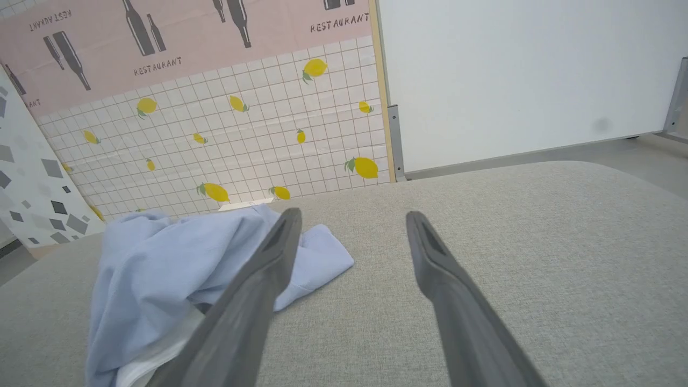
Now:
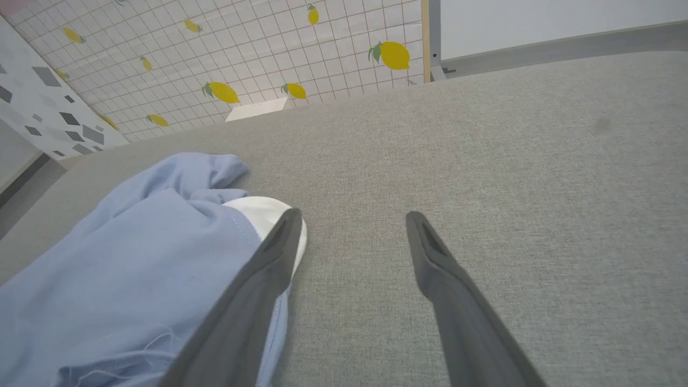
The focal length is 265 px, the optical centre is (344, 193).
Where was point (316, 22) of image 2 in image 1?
[303, 142]
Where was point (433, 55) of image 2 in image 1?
[397, 168]
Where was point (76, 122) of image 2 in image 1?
[64, 211]
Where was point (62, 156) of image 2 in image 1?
[36, 243]
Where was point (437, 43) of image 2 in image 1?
[400, 160]
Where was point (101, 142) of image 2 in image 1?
[82, 231]
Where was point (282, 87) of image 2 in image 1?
[270, 189]
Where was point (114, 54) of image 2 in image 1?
[123, 155]
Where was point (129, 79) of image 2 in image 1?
[130, 176]
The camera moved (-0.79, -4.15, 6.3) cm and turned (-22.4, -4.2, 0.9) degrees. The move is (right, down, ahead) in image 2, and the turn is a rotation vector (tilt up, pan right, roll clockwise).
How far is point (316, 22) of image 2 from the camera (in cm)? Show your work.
Same point in image 1: (303, 142)
Lens distortion: small
Corrected for the turn = (303, 142) rotated by (22.4, 4.2, -0.9) degrees = (316, 21)
Disparity in y = 21 - 22 = -1 px, too small to triangulate
Depth ≈ 67.7 cm
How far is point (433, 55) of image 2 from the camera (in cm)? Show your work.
Same point in image 1: (397, 168)
Lens distortion: small
Corrected for the turn = (397, 168) rotated by (22.4, 4.2, -0.9) degrees = (425, 50)
Disparity in x = 425 - 433 = -8 px, too small to triangulate
Depth ≈ 85.3 cm
